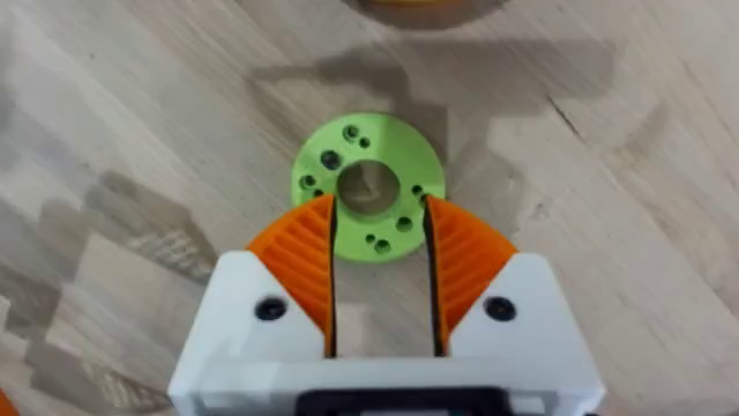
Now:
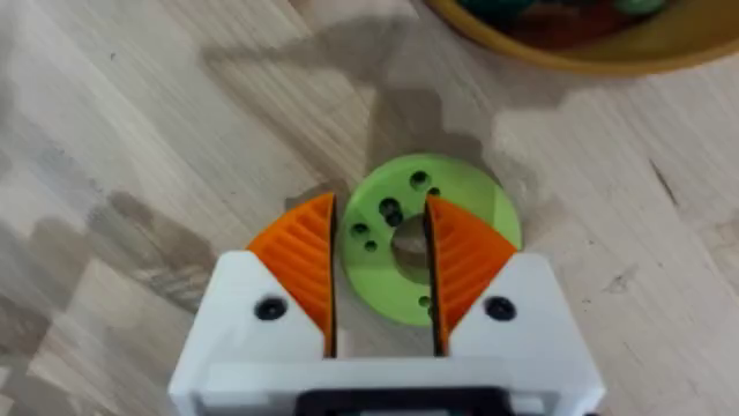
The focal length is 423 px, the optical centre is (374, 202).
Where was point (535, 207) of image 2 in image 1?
[457, 149]
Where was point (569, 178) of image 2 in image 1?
[482, 120]
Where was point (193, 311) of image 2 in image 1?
[180, 271]
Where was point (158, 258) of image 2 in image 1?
[146, 226]
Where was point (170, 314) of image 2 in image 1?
[161, 277]
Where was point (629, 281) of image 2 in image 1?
[550, 208]
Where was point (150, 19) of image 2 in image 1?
[121, 22]
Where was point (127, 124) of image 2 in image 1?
[110, 112]
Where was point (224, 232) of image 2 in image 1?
[199, 198]
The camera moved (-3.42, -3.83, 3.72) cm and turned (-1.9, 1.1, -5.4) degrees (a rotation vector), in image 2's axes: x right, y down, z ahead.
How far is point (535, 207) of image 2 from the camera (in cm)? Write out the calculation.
Same point in image 1: (457, 149)
Lens distortion: small
Without the rotation = (457, 149) rotated by (1.9, -1.1, 5.4) degrees = (454, 143)
Parallax in x = 454 - 535 = -81 px
Pixels from centre = 454 - 374 = 80 px
Depth = (focal length * move right - pixels from centre * move ahead) / parallax = (423 * (-3.42) - 80 * 3.72) / (-81) = (-1446.66 - 297.6) / (-81) = -1744.26 / (-81) = 21.5 cm
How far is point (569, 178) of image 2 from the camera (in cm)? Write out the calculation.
Same point in image 1: (482, 120)
Lens distortion: small
Without the rotation = (482, 120) rotated by (1.9, -1.1, 5.4) degrees = (482, 116)
Parallax in x = 482 - 569 = -87 px
Pixels from centre = 482 - 374 = 108 px
Depth = (focal length * move right - pixels from centre * move ahead) / parallax = (423 * (-3.42) - 108 * 3.72) / (-87) = (-1446.66 - 401.76) / (-87) = -1848.42 / (-87) = 21.2 cm
